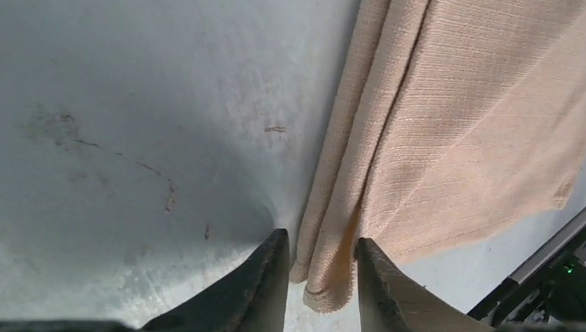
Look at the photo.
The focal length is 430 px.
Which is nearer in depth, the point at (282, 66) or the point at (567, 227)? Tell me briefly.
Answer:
I'd say the point at (282, 66).
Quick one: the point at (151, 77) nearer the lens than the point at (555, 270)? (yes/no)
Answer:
Yes.
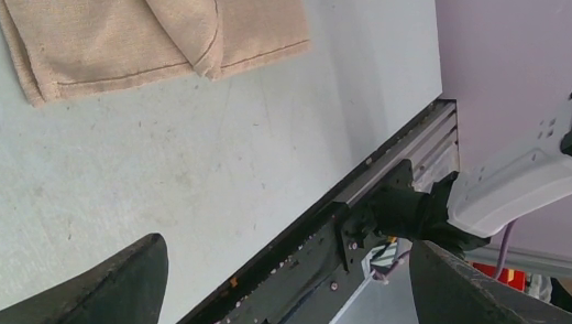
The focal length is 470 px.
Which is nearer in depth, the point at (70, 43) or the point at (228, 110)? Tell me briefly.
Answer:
I'd say the point at (70, 43).
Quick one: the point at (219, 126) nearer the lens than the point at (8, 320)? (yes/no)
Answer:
No.
